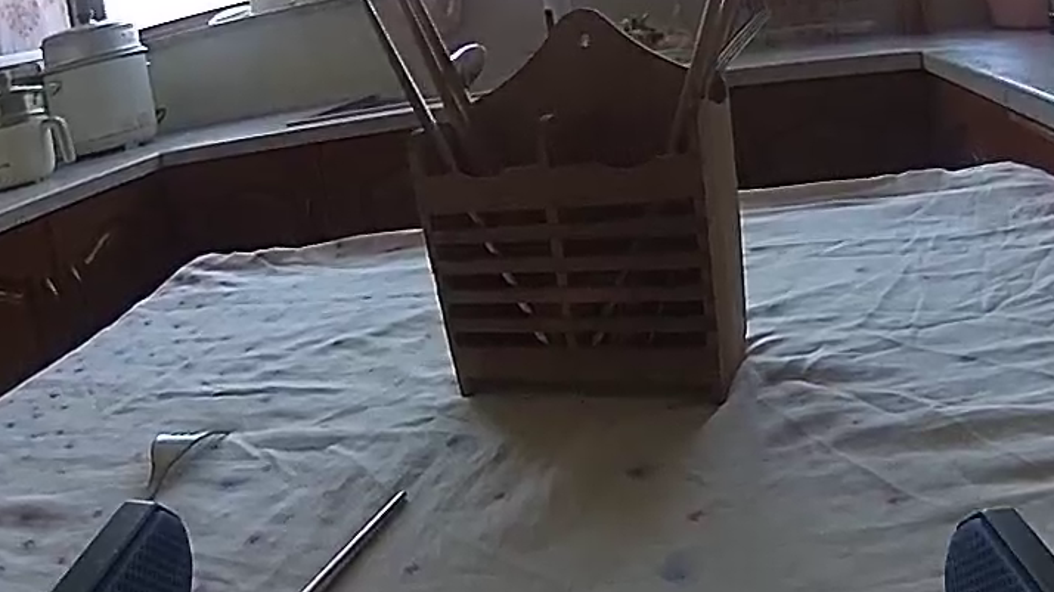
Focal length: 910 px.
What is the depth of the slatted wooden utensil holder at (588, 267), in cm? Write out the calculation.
Actual size ≈ 19.2 cm
Edge pixels: (562, 19), (590, 392)
Size in pixels = √((590 − 562)² + (392 − 19)²) = 374 px
Depth = focal length × actual size ÷ size in pixels = 910 × 19.2 ÷ 374 = 46.7 cm
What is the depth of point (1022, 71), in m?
1.000
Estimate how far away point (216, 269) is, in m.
0.813
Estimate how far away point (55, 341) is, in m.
1.351
